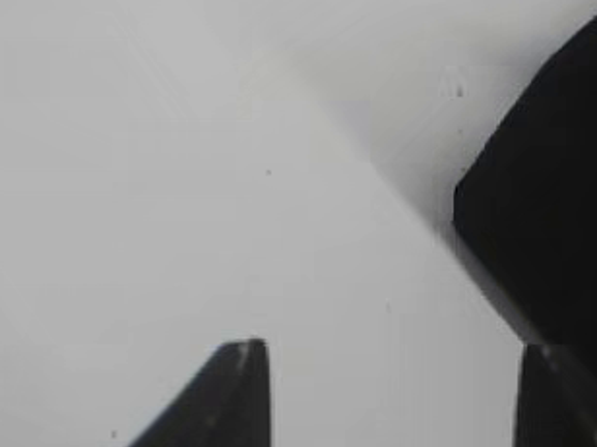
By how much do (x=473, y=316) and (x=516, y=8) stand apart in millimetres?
171

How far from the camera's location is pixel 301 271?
317mm

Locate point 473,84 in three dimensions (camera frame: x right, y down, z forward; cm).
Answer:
(7.3, -5.8, 39.0)

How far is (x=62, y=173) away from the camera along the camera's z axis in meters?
0.320

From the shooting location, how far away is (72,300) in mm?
292

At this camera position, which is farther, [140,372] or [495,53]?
[495,53]

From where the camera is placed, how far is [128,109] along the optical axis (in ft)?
1.129

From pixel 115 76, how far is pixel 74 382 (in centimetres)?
12.4

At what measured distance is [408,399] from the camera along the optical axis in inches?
11.73

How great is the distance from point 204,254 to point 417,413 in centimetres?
8.5

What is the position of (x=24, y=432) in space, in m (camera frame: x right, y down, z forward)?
(-0.073, 0.055, 0.268)

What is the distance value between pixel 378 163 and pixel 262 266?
6.7 centimetres

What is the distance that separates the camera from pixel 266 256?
0.318 meters

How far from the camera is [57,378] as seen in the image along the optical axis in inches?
10.89

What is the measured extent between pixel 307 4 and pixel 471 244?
131 millimetres

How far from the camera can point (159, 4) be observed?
380mm

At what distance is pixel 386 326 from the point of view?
0.311 metres

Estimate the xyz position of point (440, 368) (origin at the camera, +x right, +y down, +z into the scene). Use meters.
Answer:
(0.046, 0.047, 0.305)

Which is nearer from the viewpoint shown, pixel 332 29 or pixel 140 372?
pixel 140 372

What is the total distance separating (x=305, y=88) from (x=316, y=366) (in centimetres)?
12.0
